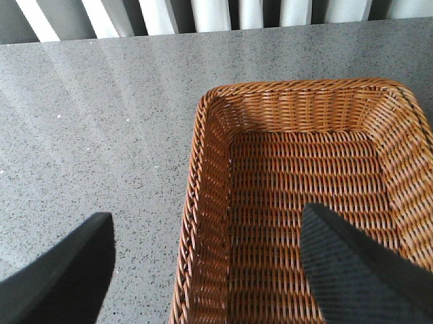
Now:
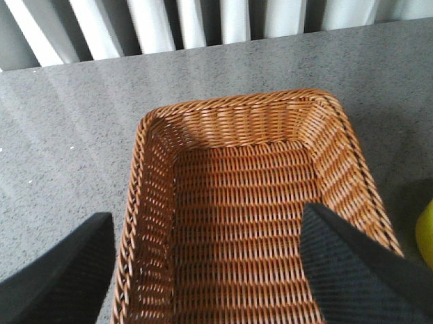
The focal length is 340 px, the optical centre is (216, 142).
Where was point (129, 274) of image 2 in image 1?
[192, 247]
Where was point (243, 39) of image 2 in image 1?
[303, 23]
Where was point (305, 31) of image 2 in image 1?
[370, 18]
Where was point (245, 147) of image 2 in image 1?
[305, 134]
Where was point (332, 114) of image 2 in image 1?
[405, 106]
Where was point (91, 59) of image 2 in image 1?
[146, 34]
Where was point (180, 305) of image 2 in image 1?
[236, 285]
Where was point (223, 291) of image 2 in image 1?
[280, 276]
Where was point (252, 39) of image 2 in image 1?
[312, 23]
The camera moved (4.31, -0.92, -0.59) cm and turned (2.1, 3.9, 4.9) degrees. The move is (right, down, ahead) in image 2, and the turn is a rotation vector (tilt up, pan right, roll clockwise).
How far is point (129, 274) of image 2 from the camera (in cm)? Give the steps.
In image 1: (192, 247)
Lens distortion: small
Without the rotation = (192, 247) rotated by (-2.1, -3.9, -4.9) degrees = (178, 264)
Parallax in x = 178 - 129 = 49 px
Pixels from centre = 178 - 216 = -38 px
Depth = (focal length * move right - pixels from centre * move ahead) / parallax = (340 * 4.31 - (-38) * (-0.59)) / 49 = (1465.4 - 22.42) / 49 = 1442.98 / 49 = 29.4 cm
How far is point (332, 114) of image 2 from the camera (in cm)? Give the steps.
In image 1: (405, 106)
Lens distortion: small
Without the rotation = (405, 106) rotated by (-2.1, -3.9, -4.9) degrees = (372, 105)
Parallax in x = 372 - 332 = 40 px
Pixels from centre = 372 - 216 = 156 px
Depth = (focal length * move right - pixels from centre * move ahead) / parallax = (340 * 4.31 - 156 * (-0.59)) / 40 = (1465.4 - (-92.04)) / 40 = 1557.44 / 40 = 38.9 cm
